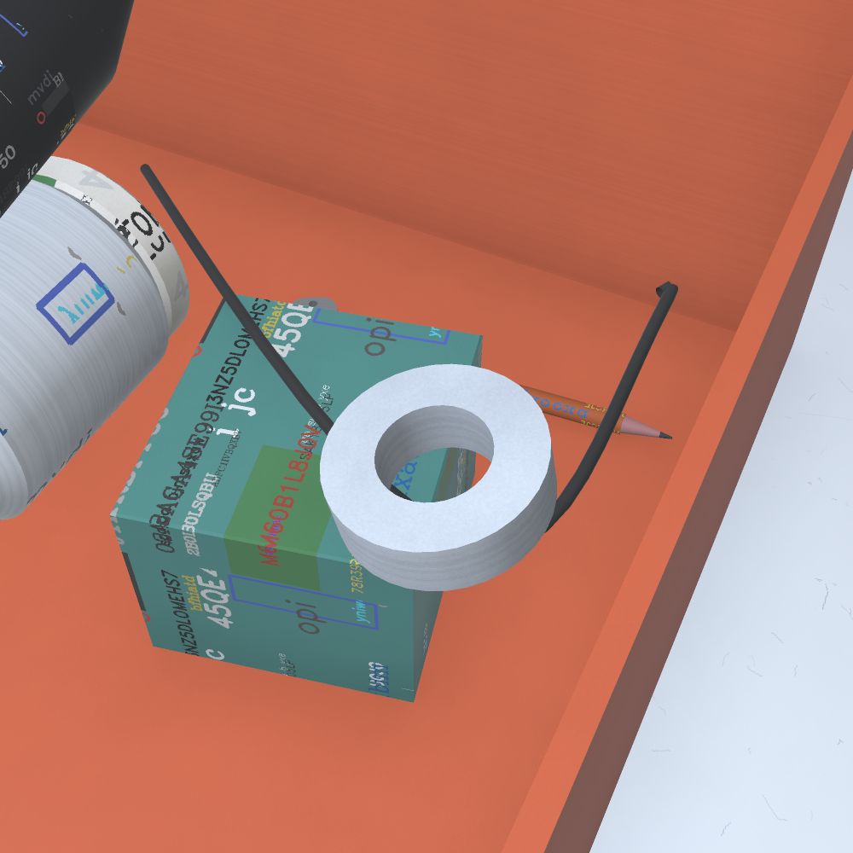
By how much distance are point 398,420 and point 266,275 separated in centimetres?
23.7

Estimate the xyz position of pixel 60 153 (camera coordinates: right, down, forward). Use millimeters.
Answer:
(-188, -140, 593)

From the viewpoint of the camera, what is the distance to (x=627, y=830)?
36.3 centimetres

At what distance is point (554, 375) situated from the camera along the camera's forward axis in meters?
0.49

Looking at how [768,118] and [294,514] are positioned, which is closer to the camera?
[294,514]

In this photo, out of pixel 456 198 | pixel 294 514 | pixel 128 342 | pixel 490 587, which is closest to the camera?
pixel 294 514

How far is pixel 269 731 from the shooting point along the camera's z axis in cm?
38.1

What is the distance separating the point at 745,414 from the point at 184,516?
0.16m

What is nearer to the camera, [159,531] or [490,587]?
[159,531]

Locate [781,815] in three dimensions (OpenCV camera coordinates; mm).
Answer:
(113, 123, 366)

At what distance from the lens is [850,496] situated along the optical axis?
451mm

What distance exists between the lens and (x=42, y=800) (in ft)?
1.20

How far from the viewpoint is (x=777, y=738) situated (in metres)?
0.38

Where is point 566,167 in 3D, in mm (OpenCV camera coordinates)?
(59, -109, 488)

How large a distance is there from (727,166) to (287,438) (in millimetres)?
213

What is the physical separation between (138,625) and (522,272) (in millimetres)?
239

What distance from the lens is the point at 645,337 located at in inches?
13.97

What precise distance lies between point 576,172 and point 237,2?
0.549ft

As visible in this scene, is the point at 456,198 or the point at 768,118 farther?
the point at 456,198

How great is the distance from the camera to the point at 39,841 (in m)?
0.36

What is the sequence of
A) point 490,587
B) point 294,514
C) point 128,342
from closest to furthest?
point 294,514
point 128,342
point 490,587

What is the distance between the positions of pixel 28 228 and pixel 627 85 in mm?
231

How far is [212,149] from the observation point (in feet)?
1.90
